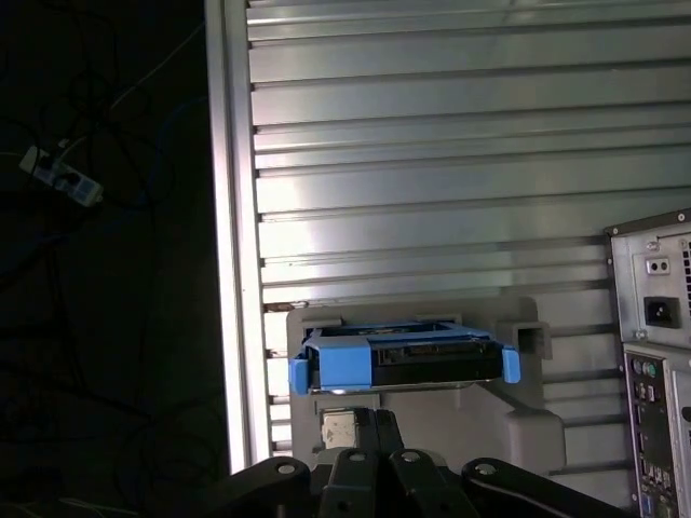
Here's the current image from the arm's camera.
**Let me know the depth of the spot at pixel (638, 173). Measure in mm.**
385 mm

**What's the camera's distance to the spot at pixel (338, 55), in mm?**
386 mm

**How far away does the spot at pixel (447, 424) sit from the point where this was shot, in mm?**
362 mm

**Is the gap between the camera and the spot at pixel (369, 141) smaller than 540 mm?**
yes

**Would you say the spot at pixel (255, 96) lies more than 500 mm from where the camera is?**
no

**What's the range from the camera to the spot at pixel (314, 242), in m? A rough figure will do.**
0.38 m

